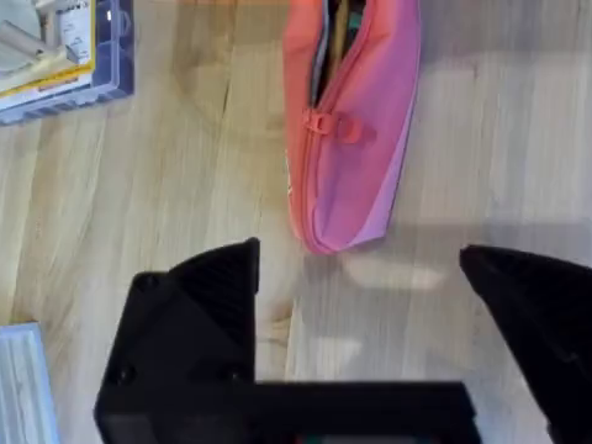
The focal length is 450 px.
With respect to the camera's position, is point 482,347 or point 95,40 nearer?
point 482,347

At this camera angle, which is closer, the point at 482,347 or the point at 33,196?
the point at 482,347

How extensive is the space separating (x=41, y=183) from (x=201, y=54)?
23.0 centimetres

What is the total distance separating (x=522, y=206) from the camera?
1.107 feet

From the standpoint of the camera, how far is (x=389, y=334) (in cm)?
35.2

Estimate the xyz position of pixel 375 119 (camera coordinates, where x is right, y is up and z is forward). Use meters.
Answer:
(0.056, 0.073, 0.324)

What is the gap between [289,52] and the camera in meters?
0.326

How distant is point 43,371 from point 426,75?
46.1 cm

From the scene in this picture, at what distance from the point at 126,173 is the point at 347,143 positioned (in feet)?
0.813

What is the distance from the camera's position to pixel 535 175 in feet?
1.108

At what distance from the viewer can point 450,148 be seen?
35.6 centimetres

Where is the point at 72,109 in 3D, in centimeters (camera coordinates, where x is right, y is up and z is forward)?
(-24.4, 12.3, 47.2)

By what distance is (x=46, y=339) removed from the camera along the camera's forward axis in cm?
45.2

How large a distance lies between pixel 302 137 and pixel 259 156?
11.7 centimetres

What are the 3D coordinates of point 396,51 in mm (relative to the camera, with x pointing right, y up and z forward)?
(71, 122, 328)

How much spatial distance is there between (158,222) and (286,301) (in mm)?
150

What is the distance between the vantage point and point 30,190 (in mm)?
483

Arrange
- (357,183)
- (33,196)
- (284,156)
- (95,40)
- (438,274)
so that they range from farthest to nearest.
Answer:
(33,196), (95,40), (284,156), (438,274), (357,183)

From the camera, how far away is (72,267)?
1.484 feet

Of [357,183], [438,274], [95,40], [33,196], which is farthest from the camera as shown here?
[33,196]

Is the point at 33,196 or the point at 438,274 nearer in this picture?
the point at 438,274

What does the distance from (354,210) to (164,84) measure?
246 millimetres

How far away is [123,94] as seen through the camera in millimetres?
446
